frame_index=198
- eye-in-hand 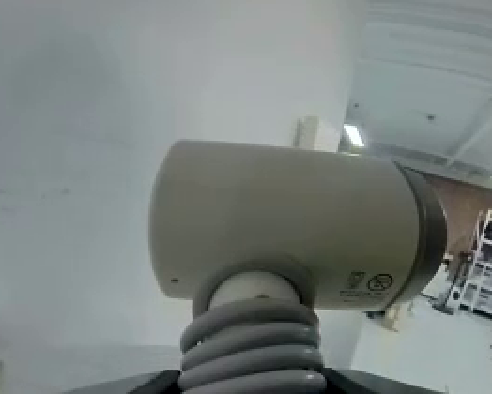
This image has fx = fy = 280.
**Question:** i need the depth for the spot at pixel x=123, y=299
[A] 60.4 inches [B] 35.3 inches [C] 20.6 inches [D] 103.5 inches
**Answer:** [C] 20.6 inches

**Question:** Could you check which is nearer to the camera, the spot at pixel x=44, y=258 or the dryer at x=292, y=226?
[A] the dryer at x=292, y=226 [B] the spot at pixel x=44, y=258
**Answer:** [A] the dryer at x=292, y=226

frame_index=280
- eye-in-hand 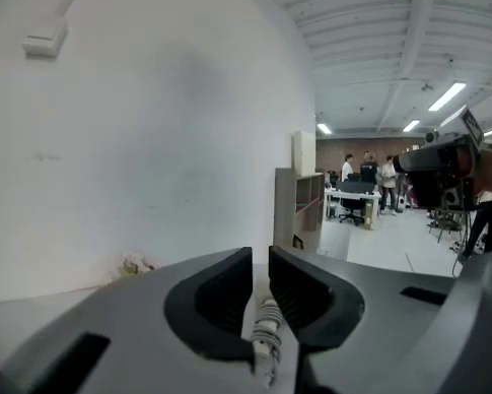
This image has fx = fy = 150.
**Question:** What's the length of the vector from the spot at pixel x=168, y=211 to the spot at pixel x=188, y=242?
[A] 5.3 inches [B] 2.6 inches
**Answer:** [A] 5.3 inches

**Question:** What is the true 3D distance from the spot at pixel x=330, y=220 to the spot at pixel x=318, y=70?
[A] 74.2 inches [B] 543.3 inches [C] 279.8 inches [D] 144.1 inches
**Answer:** [D] 144.1 inches

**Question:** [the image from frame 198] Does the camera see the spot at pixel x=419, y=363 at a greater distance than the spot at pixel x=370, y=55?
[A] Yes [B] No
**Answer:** [B] No

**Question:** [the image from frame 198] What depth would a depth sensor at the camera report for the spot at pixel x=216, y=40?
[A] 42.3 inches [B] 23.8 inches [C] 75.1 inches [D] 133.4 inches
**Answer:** [B] 23.8 inches

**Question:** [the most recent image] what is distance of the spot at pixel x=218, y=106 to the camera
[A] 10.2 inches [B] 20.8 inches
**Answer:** [B] 20.8 inches

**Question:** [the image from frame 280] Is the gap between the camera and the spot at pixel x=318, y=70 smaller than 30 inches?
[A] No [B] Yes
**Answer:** [A] No

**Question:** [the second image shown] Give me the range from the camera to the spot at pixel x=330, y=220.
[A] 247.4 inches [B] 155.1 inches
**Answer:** [B] 155.1 inches

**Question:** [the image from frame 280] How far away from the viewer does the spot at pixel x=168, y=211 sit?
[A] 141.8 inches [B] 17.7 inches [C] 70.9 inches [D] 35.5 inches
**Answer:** [B] 17.7 inches

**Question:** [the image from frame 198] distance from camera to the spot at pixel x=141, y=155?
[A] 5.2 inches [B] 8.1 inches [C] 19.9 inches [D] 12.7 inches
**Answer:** [C] 19.9 inches

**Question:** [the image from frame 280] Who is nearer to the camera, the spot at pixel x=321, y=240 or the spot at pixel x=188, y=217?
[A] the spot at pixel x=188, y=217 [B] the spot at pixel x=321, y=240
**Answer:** [A] the spot at pixel x=188, y=217

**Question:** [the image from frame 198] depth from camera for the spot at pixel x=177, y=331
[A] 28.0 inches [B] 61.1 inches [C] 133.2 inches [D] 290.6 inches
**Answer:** [A] 28.0 inches

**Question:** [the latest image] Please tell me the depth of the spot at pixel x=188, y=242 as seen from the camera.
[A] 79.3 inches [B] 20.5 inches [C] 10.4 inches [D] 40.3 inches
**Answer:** [B] 20.5 inches

